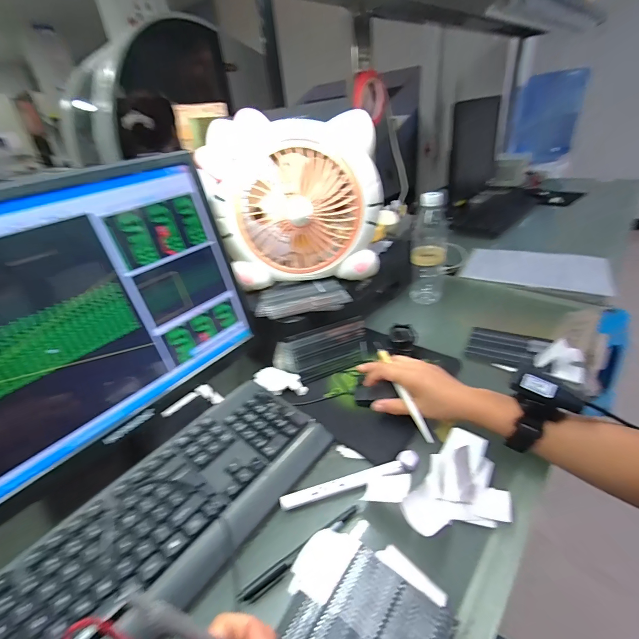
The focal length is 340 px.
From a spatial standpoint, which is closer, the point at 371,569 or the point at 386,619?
the point at 386,619

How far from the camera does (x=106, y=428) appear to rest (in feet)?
1.31

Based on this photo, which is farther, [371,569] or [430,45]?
[430,45]

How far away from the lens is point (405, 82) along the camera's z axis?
156.4 cm

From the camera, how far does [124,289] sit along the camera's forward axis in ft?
1.30

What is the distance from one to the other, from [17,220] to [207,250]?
0.655ft

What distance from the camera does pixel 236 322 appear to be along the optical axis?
0.52m

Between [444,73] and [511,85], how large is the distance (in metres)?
0.31

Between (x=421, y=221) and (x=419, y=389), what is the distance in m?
0.37

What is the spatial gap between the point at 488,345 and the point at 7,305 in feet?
3.19

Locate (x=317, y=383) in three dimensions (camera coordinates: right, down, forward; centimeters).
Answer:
(-0.3, 10.5, 55.2)

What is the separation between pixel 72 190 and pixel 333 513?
1.461ft

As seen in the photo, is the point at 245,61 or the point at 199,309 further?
the point at 245,61

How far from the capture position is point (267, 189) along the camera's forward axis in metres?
0.52

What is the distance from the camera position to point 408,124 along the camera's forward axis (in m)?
1.66

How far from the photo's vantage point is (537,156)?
1886 millimetres

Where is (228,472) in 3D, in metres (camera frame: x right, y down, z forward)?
(-0.108, 0.183, 0.400)

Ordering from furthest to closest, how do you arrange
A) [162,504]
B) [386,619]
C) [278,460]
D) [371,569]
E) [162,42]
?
[162,42] → [278,460] → [162,504] → [371,569] → [386,619]

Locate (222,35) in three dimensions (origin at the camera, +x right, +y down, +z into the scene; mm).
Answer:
(-631, -1848, 2181)

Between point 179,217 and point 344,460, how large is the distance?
0.38m

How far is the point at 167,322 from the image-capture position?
17.36 inches

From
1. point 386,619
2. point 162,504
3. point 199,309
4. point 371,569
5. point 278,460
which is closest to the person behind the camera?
point 386,619

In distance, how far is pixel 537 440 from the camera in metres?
0.38
